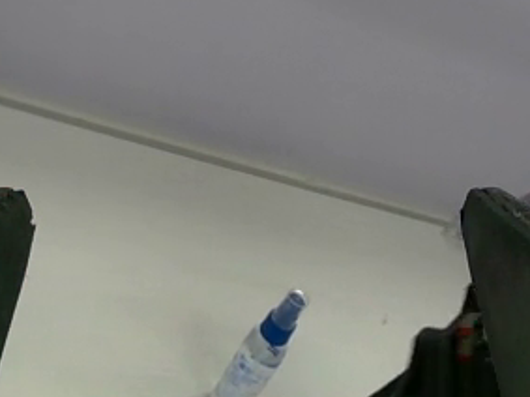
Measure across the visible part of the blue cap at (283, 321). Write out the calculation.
True size ≈ 4.2 cm
Edges: (266, 341), (305, 298)
Apparent size = √((305 − 266)² + (341 − 298)²) = 58 px
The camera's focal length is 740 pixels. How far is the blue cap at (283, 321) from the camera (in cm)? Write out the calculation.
Depth = focal length × true size / apparent size = 740 × 4.2 / 58 = 53.6 cm
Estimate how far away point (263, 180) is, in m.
0.855
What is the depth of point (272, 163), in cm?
90.4
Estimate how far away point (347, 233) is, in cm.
84.1
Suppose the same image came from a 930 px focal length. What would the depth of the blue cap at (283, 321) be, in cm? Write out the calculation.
Depth = focal length × true size / apparent size = 930 × 4.2 / 58 = 67.3 cm
